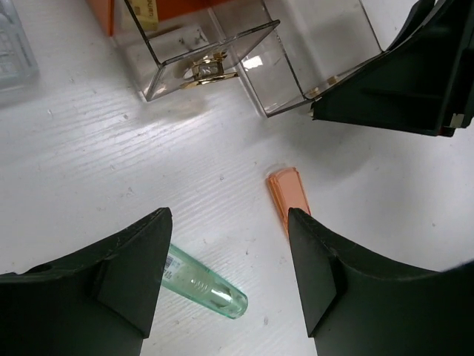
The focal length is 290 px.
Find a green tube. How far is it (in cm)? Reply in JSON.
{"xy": [207, 286], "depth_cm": 21.1}
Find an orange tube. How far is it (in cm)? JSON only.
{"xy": [289, 196], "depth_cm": 23.9}
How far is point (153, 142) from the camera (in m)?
0.208
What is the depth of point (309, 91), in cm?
26.8
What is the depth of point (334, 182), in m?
0.275
